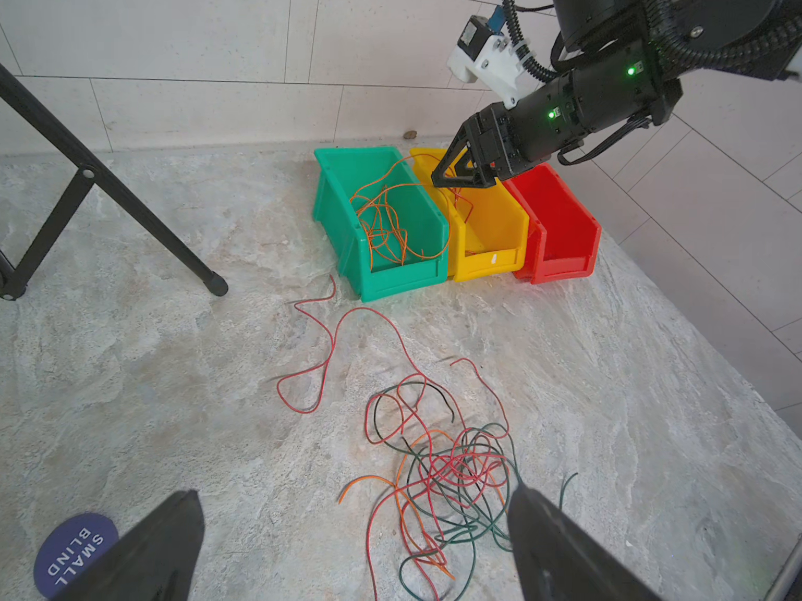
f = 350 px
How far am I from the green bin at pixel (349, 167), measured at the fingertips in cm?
42
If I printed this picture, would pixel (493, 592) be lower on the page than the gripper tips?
yes
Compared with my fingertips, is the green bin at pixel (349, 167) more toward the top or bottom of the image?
top
